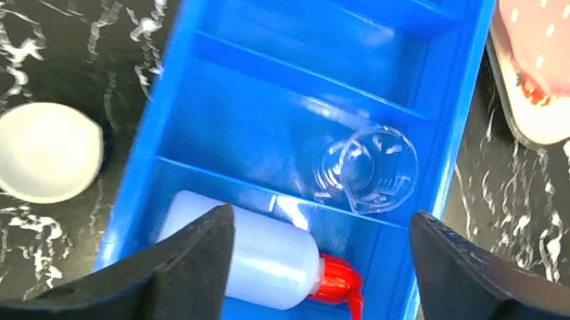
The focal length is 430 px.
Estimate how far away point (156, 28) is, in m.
0.315
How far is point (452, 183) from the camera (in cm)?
39.2
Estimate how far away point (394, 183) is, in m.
0.339
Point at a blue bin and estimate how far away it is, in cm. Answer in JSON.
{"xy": [333, 18], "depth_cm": 35.3}
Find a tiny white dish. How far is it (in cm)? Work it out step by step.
Pixel: (41, 146)
Opposite edges: (42, 102), (42, 203)
Apparent span = 203 - 102 = 101 px
Actual span ≈ 6.5 cm
Distance from the camera = focal length * actual span / apparent span = 430 * 6.5 / 101 = 27.7 cm
